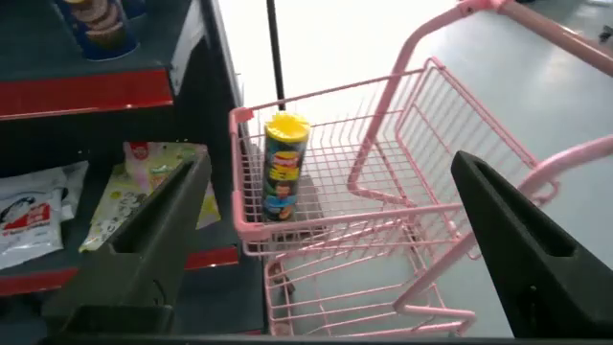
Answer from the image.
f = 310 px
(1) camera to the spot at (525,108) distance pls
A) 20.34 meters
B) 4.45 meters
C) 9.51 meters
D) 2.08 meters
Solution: D
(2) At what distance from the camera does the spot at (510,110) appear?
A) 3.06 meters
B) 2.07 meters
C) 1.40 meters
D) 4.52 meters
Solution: B
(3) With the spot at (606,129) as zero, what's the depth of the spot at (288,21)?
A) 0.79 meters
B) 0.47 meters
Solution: A
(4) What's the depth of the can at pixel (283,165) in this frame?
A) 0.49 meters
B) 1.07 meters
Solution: A
